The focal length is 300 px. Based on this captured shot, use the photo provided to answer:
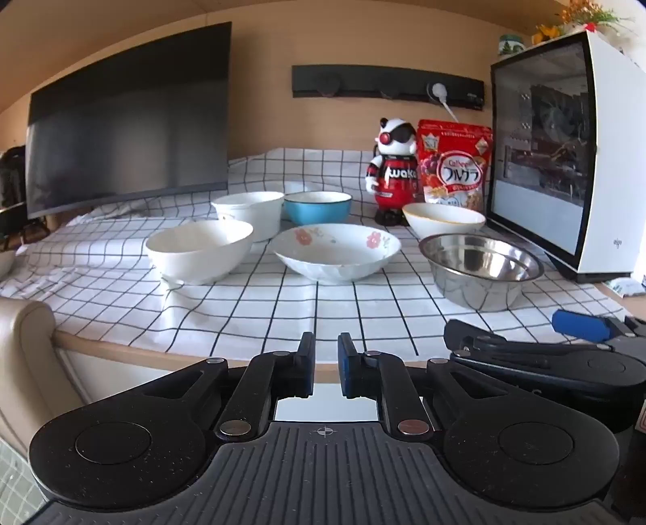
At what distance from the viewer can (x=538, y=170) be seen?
463 millimetres

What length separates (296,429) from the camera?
0.198ft

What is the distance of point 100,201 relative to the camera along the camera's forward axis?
0.621m

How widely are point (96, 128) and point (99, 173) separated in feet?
0.425

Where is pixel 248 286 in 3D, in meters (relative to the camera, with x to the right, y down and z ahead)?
(-0.101, 0.027, 0.393)

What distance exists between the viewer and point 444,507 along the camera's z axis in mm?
37

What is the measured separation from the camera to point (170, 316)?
30.5cm

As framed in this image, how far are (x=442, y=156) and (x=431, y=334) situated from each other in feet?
1.528

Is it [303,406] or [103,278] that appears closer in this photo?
[303,406]

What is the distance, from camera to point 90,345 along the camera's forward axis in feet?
0.844

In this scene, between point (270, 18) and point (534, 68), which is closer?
point (534, 68)

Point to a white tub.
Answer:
(250, 214)

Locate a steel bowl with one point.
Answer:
(481, 269)

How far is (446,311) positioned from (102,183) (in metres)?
0.816

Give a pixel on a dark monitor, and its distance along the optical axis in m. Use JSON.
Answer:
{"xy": [129, 133], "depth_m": 0.579}

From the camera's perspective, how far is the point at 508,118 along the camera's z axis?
53.4 centimetres

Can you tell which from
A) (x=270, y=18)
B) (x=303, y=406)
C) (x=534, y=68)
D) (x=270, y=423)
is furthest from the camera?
(x=270, y=18)

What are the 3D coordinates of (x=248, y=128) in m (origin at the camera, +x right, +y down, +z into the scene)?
(-0.189, -0.348, 0.689)

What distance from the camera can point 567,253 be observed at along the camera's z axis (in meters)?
0.390

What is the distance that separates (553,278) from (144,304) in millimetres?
625

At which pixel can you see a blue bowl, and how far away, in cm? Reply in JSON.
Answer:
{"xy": [318, 208], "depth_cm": 54.4}

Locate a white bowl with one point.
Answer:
[200, 250]

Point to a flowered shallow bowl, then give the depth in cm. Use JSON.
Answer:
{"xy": [335, 253], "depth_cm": 49.5}
